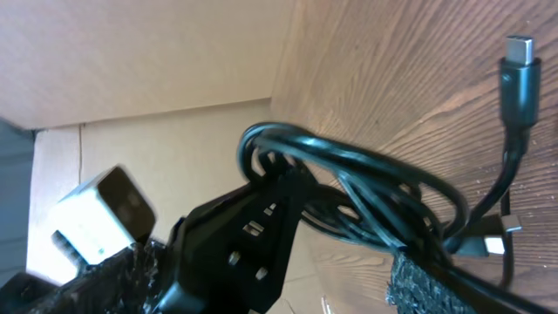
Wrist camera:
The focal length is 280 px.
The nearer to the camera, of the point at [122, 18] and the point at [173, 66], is the point at [122, 18].
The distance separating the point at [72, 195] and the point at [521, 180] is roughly 31.7 cm.
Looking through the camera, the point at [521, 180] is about 23.2 cm away.
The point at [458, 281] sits 6.8 cm from the camera.
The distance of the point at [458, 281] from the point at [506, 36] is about 23.8 cm.
